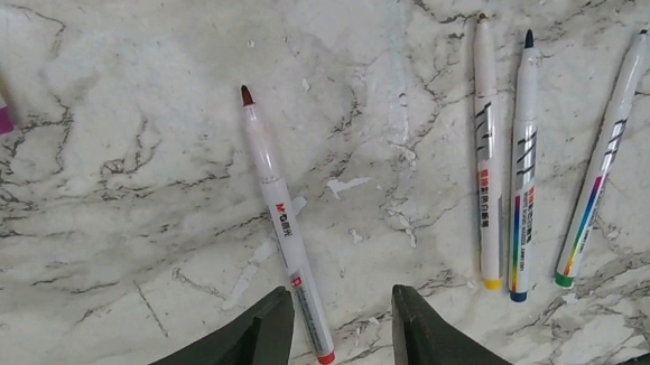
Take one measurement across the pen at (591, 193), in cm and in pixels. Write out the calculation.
Actual size ≈ 12.9 cm
Edges: (563, 285), (643, 29)
Size in the image = √((643 − 563)² + (285 − 29)²) = 268 px
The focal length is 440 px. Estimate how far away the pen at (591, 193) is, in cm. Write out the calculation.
Depth = focal length × actual size ÷ size in the image = 440 × 12.9 ÷ 268 = 21.2 cm
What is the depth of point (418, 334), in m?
0.099
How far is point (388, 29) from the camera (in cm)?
16.6
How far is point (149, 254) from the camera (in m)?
0.178
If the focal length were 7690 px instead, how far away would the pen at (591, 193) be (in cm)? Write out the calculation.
Depth = focal length × actual size ÷ size in the image = 7690 × 12.9 ÷ 268 = 370.2 cm
